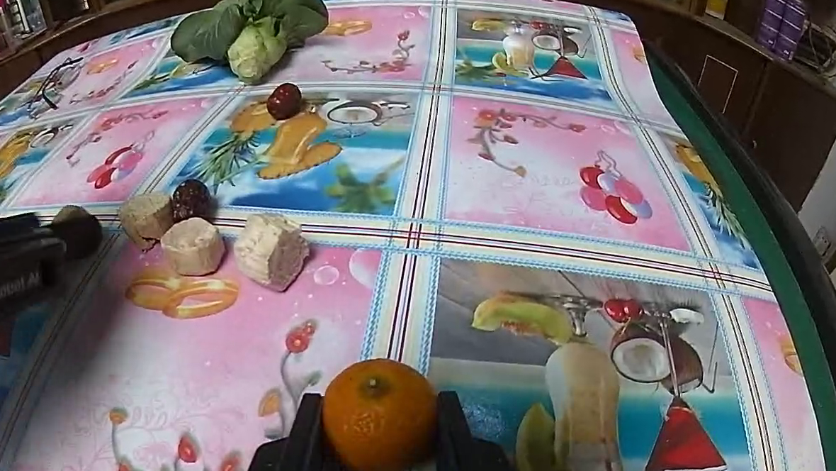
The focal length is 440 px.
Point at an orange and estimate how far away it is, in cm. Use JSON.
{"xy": [379, 407], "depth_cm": 9.8}
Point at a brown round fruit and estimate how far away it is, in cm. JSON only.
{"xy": [284, 103], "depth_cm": 23.6}
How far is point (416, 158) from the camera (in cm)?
20.7
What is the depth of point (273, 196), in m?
0.192
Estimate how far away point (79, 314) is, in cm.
15.3
